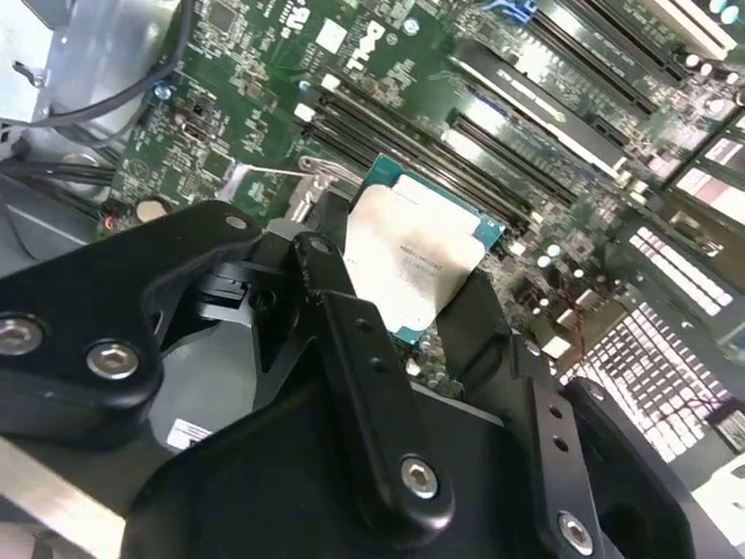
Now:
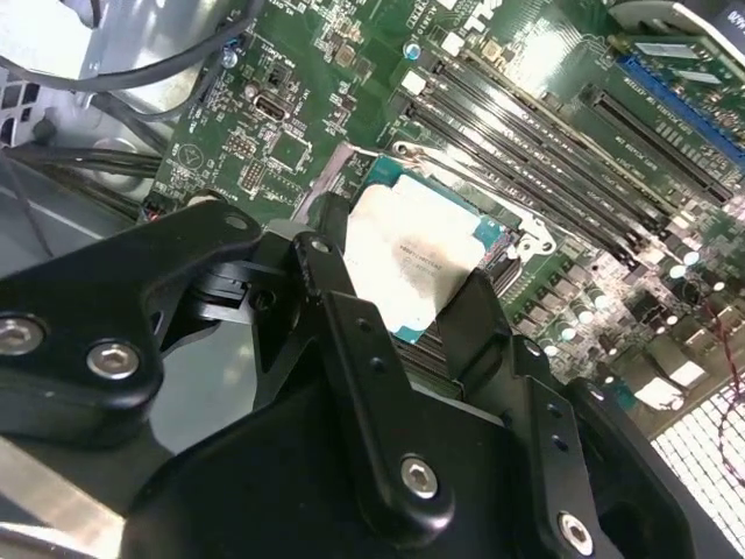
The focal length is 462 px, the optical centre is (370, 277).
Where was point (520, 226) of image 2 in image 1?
hidden
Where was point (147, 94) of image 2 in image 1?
[103, 120]
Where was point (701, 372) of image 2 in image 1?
[568, 346]
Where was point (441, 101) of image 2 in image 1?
[334, 125]
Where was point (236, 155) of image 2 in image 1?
[175, 168]
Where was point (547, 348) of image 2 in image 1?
hidden
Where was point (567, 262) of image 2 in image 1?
hidden
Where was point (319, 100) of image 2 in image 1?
[238, 124]
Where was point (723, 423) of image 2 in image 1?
hidden
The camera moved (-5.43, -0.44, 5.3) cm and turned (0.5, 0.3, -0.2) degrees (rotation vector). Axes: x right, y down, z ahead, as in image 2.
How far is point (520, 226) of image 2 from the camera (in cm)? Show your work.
In image 1: hidden, so can't triangulate
Depth by eye ≈ 24.1 cm
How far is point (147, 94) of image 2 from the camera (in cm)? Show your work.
In image 1: (103, 120)
Lens distortion: small
Without the rotation = (103, 120) rotated by (-0.5, -0.3, 0.2) degrees = (101, 123)
Disparity in x = 101 - 147 = -46 px
Pixels from centre = 101 - 370 = -269 px
Depth = (focal length · move right - pixels from centre · move ahead) / disparity = (462 · (-5.43) - (-269) · 5.3) / (-46) = (-2508.66 - (-1425.7)) / (-46) = -1082.96 / (-46) = 23.5 cm
